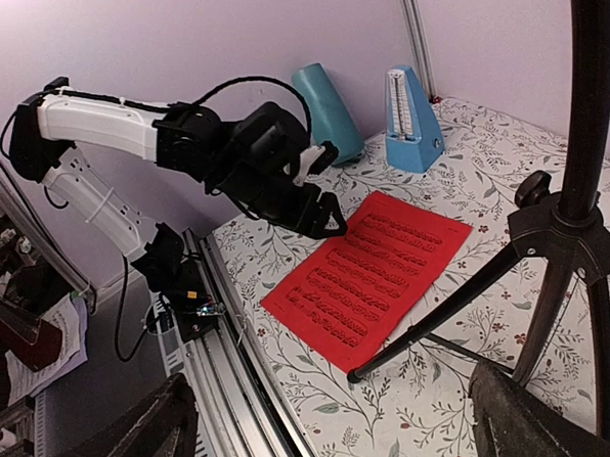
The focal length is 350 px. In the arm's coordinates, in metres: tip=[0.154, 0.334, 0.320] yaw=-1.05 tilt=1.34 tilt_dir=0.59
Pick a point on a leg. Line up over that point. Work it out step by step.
Leg: at (599, 292)
Where the gripper would land: below the picture
Error right in the picture ≈ 0.126 m
Error up in the picture ≈ 0.043 m
Picture right, in the arm's axes = (cos(yaw), sin(yaw)) = (cos(-1.05), sin(-1.05)) = (0.498, -0.867)
Picture up, in the arm's axes = (-sin(yaw), cos(yaw)) = (0.867, 0.498)
Move = error right * picture right + error up * picture up = 0.126 * (0.498, -0.867) + 0.043 * (0.867, 0.498) = (0.100, -0.088) m
Goal = tip + move = (0.154, 0.334) + (0.100, -0.088) = (0.254, 0.246) m
Length of the move = sqrt(0.100^2 + (-0.088)^2) = 0.133 m
Already lined up (within 0.02 m)? 0.133 >= 0.02, so no
